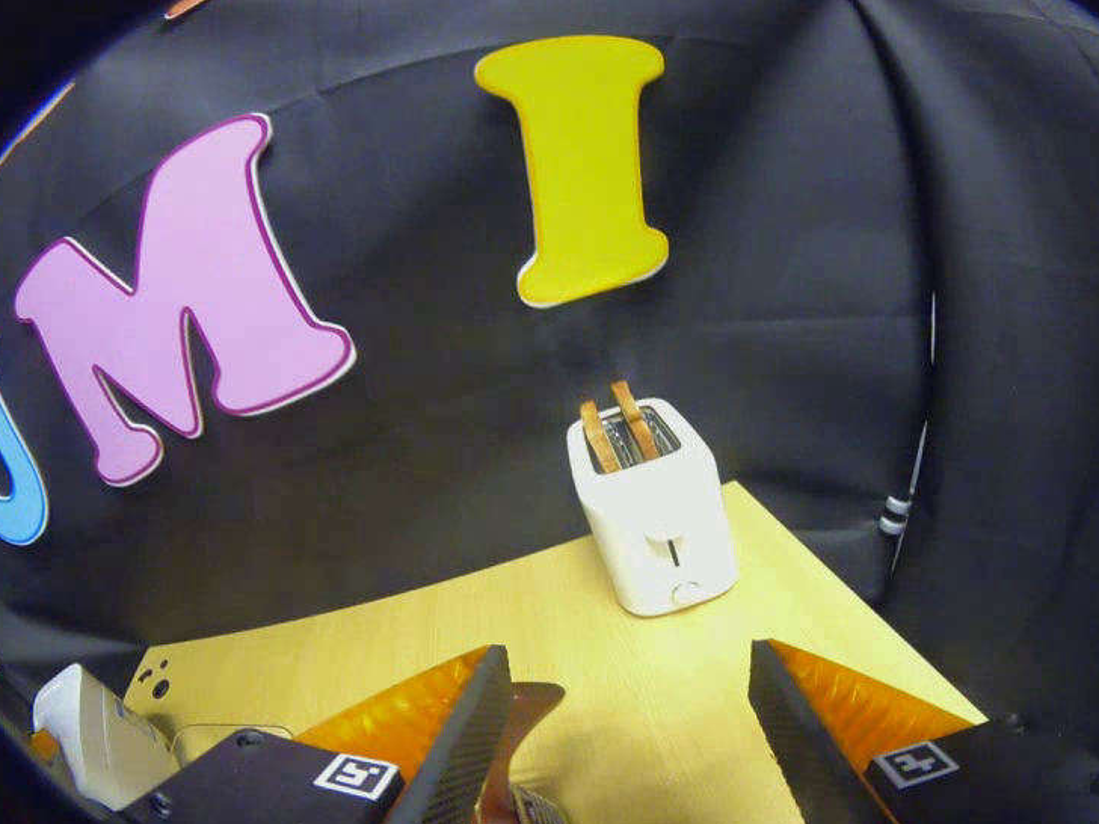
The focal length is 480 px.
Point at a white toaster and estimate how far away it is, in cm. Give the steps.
Pixel: (657, 515)
Edge pixels: (591, 526), (717, 484)
Size in pixels = √((717 - 591)² + (526 - 484)²) = 133 px
Actual size ≈ 11.3 cm
Distance = focal length × actual size / size in pixels = 480 × 11.3 / 133 = 40.8 cm
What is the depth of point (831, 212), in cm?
40.9
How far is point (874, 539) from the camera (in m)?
0.611
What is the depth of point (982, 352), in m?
0.389
